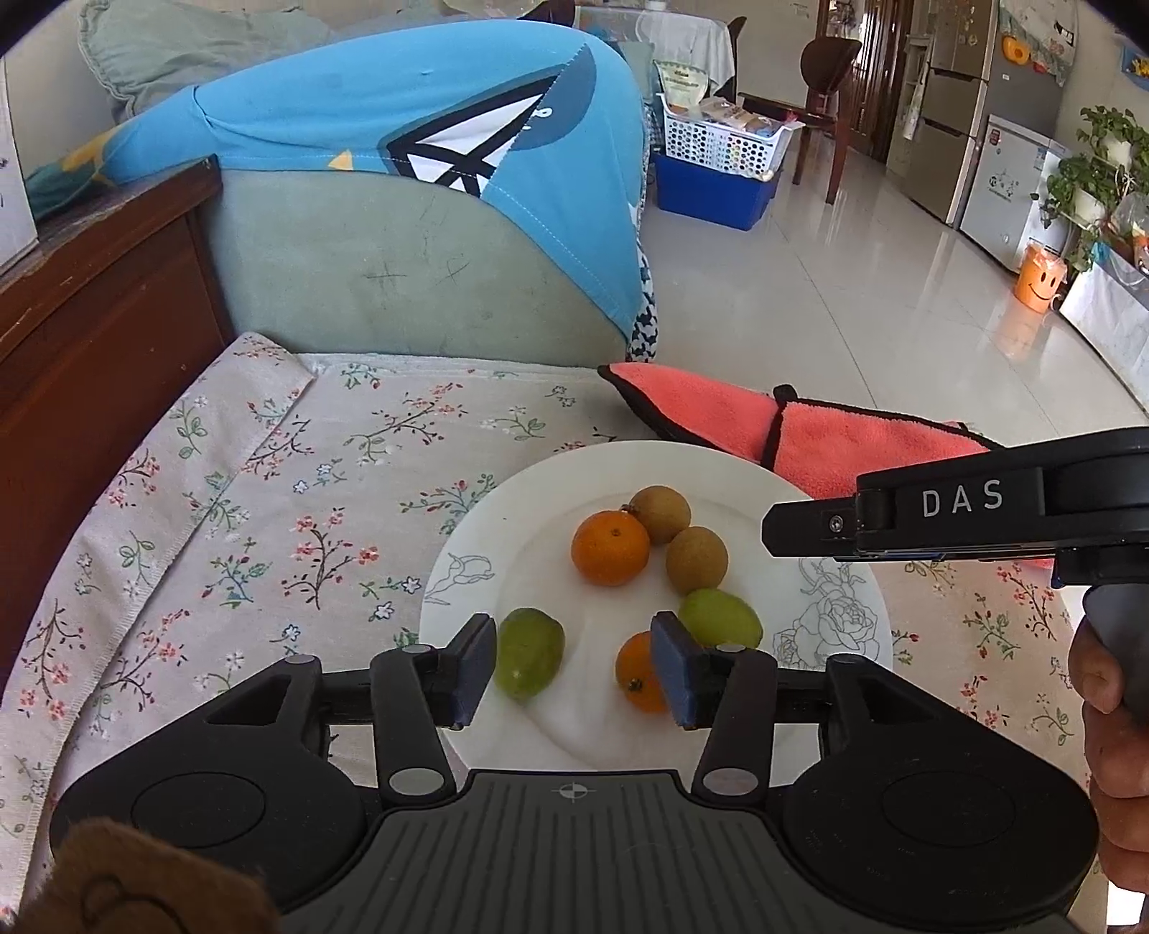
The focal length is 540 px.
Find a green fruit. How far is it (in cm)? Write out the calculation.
Location: (532, 640)
Edges: (525, 699), (533, 608)
Size in pixels = √((533 - 525)² + (699 - 608)²) = 91 px
Physical size ≈ 3.5 cm
Depth = focal length × physical size / size in pixels = 540 × 3.5 / 91 = 20.8 cm
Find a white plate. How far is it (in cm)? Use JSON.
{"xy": [504, 559], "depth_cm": 24.0}
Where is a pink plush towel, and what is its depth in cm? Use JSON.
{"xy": [819, 445], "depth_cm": 27.7}
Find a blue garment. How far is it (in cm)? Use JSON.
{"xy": [388, 102], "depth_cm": 24.0}
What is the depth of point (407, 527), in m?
0.265
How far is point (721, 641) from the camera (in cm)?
19.9
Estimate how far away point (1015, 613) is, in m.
0.231
